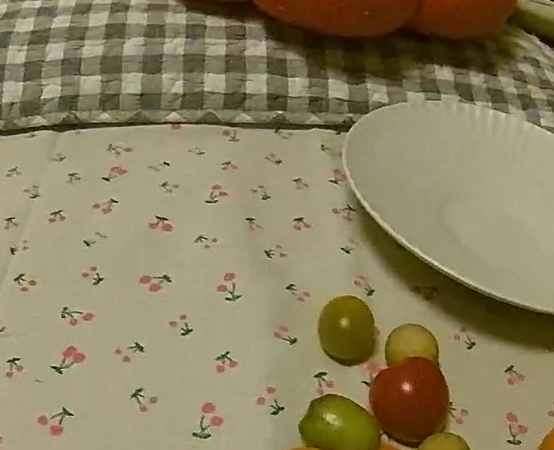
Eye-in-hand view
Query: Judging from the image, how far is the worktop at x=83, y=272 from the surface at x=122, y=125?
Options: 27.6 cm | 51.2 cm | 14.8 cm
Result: 14.8 cm
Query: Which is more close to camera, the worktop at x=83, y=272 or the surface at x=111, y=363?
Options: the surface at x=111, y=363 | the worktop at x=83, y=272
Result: the surface at x=111, y=363
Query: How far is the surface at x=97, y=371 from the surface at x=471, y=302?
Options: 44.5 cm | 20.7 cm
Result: 20.7 cm
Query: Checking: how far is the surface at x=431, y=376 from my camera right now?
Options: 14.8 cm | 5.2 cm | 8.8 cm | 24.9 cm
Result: 24.9 cm
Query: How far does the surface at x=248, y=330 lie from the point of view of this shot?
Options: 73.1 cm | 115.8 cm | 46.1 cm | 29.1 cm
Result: 29.1 cm
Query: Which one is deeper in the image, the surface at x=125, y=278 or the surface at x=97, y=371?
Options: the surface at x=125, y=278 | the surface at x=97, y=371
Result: the surface at x=125, y=278
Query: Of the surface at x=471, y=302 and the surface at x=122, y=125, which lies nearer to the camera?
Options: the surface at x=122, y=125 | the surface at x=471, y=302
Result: the surface at x=471, y=302
